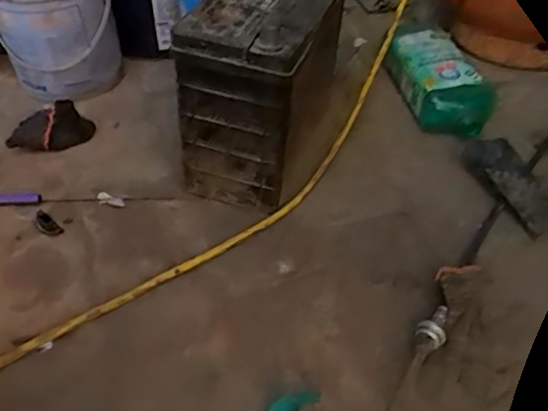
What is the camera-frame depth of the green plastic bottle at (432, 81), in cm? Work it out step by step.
Edges: (394, 34), (479, 134)
Physical size parallel to the image plane ≈ 17.8 cm
Size in the image = sqrt((479 - 394)^2 + (134 - 34)^2) = 131 px
Focal length ≈ 550 px
Distance = focal length * physical size / size in the image = 550 * 17.8 / 131 = 74.7 cm
